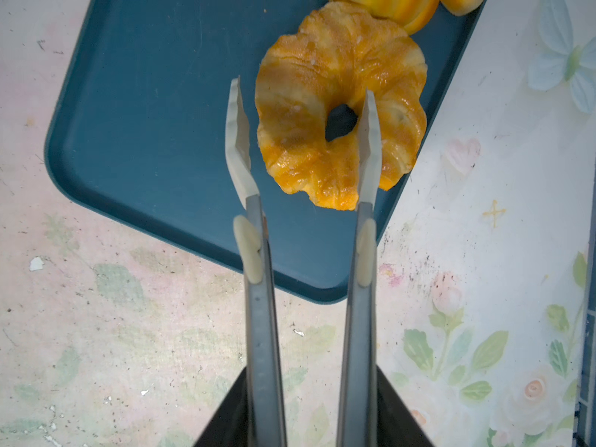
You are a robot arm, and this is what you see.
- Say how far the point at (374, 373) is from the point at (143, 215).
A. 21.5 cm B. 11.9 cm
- A.
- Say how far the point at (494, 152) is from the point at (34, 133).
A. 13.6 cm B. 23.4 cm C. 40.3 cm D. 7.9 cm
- C.
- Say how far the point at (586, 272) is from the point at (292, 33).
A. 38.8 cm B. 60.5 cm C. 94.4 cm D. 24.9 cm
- A.
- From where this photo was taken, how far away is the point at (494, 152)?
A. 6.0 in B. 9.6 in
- B.
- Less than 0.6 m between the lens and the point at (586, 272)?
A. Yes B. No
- A.
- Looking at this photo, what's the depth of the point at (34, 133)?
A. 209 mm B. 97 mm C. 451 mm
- A.
